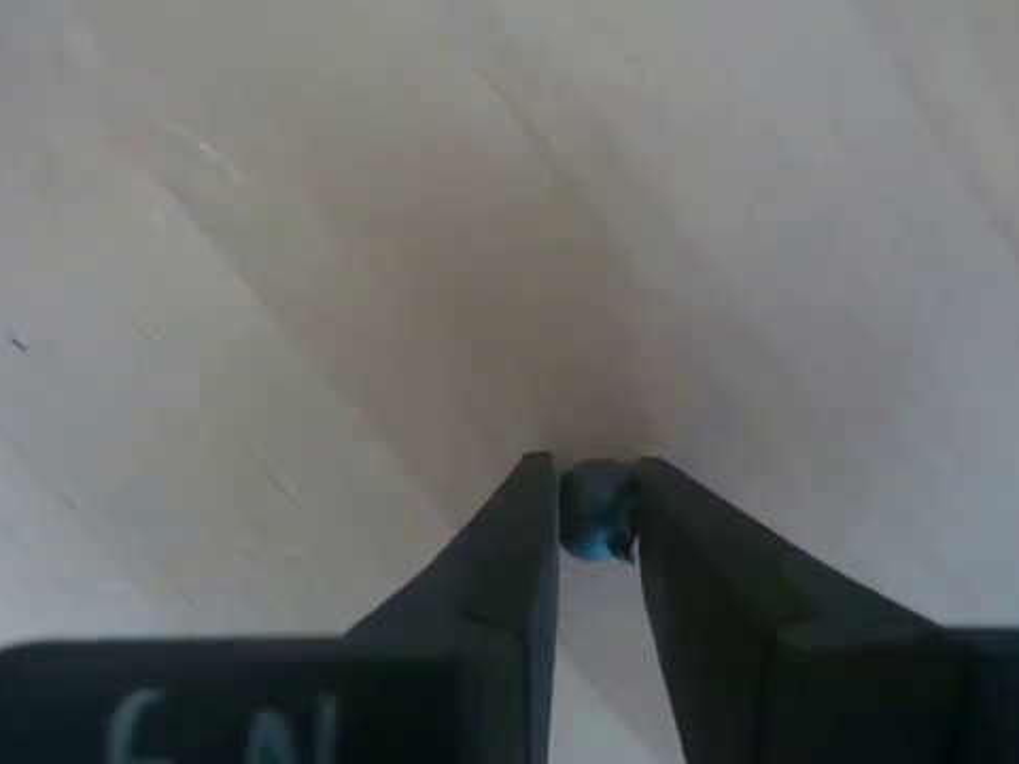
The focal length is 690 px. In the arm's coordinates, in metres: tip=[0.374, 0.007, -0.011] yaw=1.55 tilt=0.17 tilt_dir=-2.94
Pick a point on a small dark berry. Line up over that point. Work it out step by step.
Small dark berry: at (597, 510)
Going straight down, the gripper lands at: (602, 495)
Gap right in the picture: about -0.002 m
Gap up in the picture: about 0.002 m
Picture right, in the arm's axes = (cos(yaw), sin(yaw)) = (cos(1.55), sin(1.55)) = (0.021, 1.000)
Picture up, in the arm's axes = (-sin(yaw), cos(yaw)) = (-1.000, 0.021)
Move = gap right * picture right + gap up * picture up = -0.002 * (0.021, 1.000) + 0.002 * (-1.000, 0.021) = (-0.002, -0.002) m
Goal = tip + move = (0.374, 0.007) + (-0.002, -0.002) = (0.372, 0.005) m
Distance to move = sqrt((-0.002)^2 + (-0.002)^2) = 0.003 m
Lined up before moving (within 0.02 m)? 0.003 < 0.02, so yes
